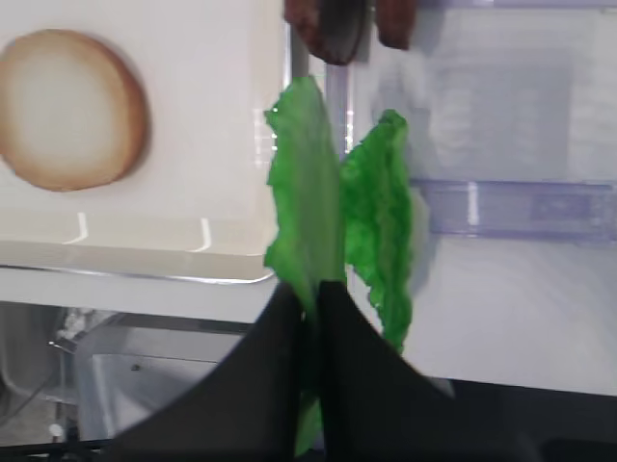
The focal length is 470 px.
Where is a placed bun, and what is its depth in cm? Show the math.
Position in the image: (73, 115)
Opposite edges: (73, 32), (73, 190)
Size in pixels = 190 - 32 = 158 px
Real size ~ 9.2 cm
Distance from the camera = focal length * real size / size in pixels = 470 * 9.2 / 158 = 27.4 cm
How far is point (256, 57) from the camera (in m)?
0.277
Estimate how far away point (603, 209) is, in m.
0.270
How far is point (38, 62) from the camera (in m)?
0.274
